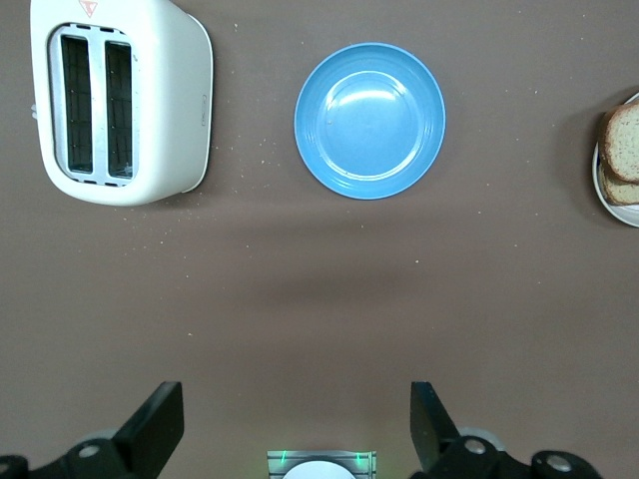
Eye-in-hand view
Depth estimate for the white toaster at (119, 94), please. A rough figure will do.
Around 40 centimetres.
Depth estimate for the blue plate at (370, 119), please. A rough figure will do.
Around 52 centimetres.
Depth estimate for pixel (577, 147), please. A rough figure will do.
Around 53 centimetres.
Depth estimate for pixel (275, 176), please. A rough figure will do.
Around 55 centimetres.
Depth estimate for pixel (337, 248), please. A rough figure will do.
Around 58 centimetres.
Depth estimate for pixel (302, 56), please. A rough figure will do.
Around 51 centimetres.
